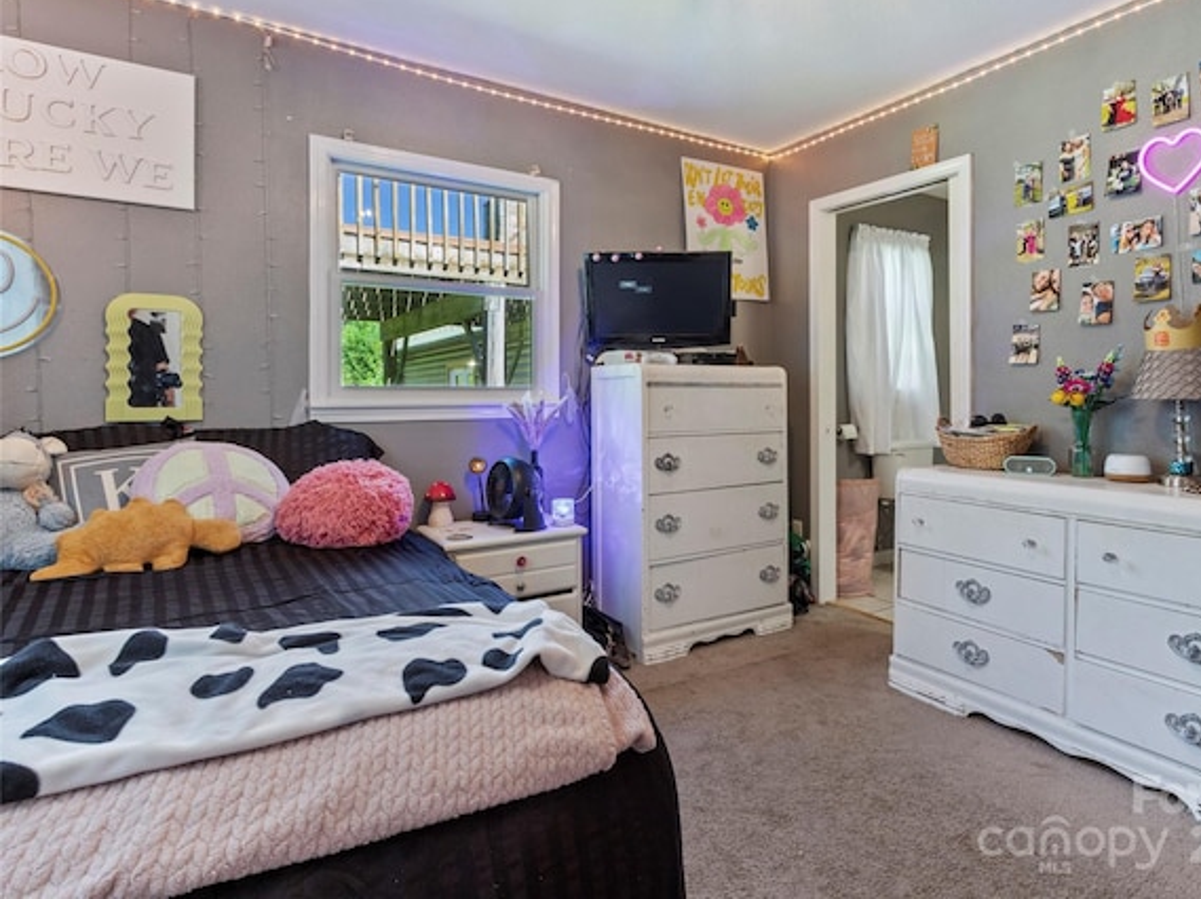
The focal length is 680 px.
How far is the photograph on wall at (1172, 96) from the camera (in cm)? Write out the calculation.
Opposite edges: (1170, 76), (1170, 124)
Real size: about 16.0 cm
Size in the image = 124 - 76 = 48 px
Distance = focal length * real size / size in the image = 680 * 16.0 / 48 = 226.7 cm
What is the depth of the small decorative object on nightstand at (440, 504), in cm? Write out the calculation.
Opposite edges: (440, 480), (442, 528)
Real size: about 19.1 cm
Size in the image = sqrt((442 - 440)^2 + (528 - 480)^2) = 48 px
Distance = focal length * real size / size in the image = 680 * 19.1 / 48 = 270.6 cm
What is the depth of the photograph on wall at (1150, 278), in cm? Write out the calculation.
Opposite edges: (1152, 254), (1152, 303)
Real size: about 16.3 cm
Size in the image = 303 - 254 = 49 px
Distance = focal length * real size / size in the image = 680 * 16.3 / 49 = 226.2 cm
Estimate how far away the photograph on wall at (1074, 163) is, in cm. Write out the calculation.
Opposite edges: (1075, 135), (1074, 184)
Real size: about 17.7 cm
Size in the image = sqrt((1075 - 1074)^2 + (184 - 135)^2) = 49 px
Distance = focal length * real size / size in the image = 680 * 17.7 / 49 = 245.6 cm
